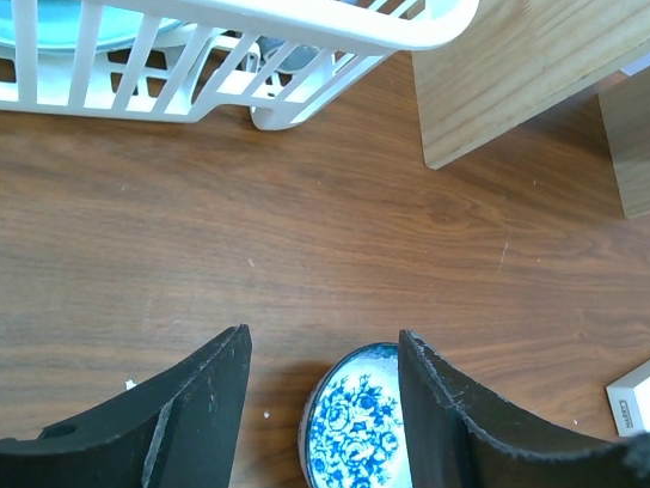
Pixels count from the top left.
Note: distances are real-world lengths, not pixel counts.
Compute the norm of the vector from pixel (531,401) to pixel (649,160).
around 40.6 centimeters
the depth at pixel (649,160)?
around 62.0 centimeters
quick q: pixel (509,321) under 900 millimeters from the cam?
yes
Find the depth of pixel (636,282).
around 61.2 centimeters
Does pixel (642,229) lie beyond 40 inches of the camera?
no
